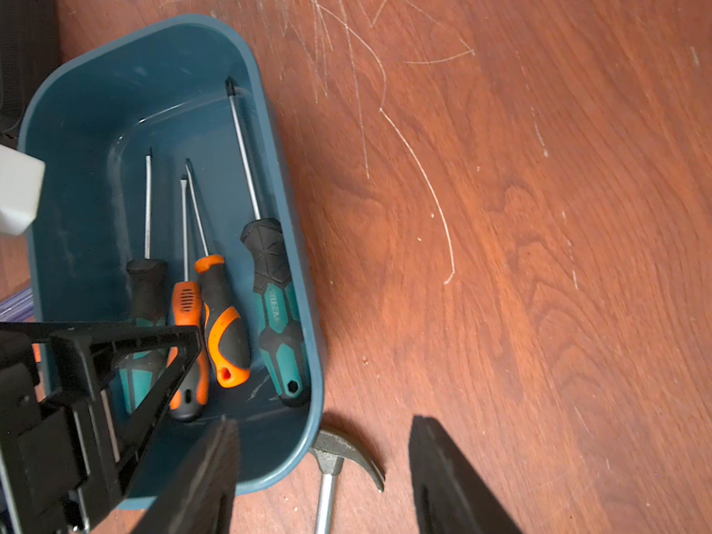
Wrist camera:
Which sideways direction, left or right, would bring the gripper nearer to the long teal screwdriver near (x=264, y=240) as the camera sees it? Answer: Left
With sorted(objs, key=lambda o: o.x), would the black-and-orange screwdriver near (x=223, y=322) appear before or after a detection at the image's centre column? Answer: Before
